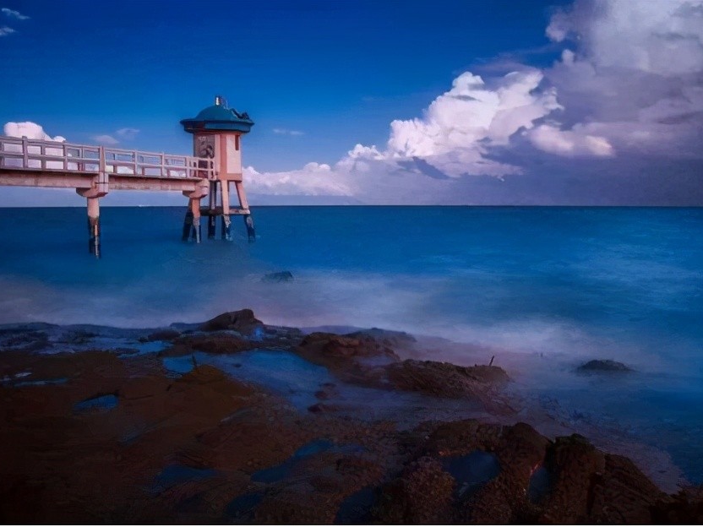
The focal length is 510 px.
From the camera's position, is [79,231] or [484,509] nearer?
[484,509]

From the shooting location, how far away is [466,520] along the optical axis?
2.73m

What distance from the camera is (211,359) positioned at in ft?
17.4

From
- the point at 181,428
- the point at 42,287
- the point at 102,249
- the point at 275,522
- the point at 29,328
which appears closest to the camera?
the point at 275,522

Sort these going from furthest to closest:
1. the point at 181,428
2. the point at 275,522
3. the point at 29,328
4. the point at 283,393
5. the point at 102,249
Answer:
the point at 102,249 > the point at 29,328 > the point at 283,393 > the point at 181,428 > the point at 275,522

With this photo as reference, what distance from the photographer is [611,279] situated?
12.0m

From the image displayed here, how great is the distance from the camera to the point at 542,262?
1518cm

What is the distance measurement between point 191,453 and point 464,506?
68.9 inches

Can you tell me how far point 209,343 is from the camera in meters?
5.63

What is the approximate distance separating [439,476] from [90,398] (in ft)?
9.34

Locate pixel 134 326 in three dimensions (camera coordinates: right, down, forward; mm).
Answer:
(-3051, 888, 7181)

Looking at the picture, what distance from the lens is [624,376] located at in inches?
220

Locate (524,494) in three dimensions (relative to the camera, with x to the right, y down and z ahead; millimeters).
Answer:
(1001, 1338, 2904)

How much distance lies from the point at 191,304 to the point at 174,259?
5.29m

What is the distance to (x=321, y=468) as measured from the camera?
3.18m

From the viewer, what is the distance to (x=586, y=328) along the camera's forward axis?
25.0 ft

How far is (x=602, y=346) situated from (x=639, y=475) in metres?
4.02

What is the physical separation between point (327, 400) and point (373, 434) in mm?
783

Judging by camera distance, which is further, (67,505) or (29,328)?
(29,328)

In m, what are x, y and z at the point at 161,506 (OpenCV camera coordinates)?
(-1.04, 1.34, 2.80)

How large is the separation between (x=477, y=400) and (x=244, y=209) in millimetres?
11784

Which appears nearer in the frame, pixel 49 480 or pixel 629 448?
pixel 49 480

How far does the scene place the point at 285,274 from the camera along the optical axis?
450 inches
